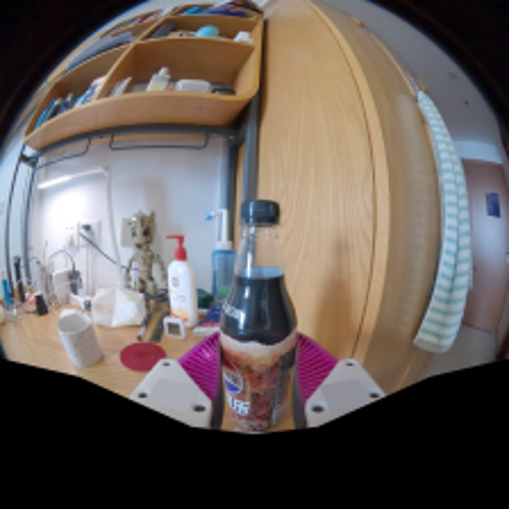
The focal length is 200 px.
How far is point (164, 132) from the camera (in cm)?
44.0
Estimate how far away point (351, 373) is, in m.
0.077
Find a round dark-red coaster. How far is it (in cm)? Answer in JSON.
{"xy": [137, 355], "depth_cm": 26.5}
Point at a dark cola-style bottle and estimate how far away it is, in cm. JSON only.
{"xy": [257, 321], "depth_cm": 10.0}
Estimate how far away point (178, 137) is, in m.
0.541
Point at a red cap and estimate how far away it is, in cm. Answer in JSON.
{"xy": [180, 253], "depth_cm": 39.3}
